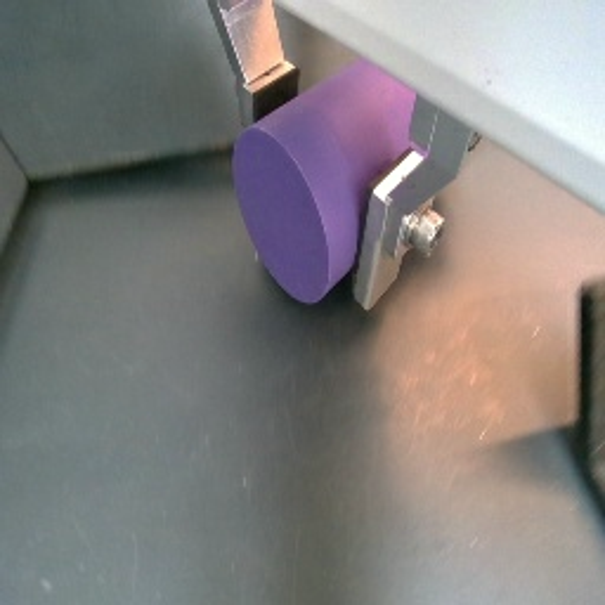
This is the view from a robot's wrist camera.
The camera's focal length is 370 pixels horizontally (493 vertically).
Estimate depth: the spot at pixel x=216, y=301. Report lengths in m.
0.154 m.
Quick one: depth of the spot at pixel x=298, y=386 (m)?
0.133 m.
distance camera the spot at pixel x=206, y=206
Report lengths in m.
0.185 m.
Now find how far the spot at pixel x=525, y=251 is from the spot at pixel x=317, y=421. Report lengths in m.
0.113 m.
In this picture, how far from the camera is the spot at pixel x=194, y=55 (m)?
0.188 m.
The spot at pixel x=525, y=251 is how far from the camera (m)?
0.164 m.
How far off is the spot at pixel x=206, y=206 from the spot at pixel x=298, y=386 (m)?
0.090 m.
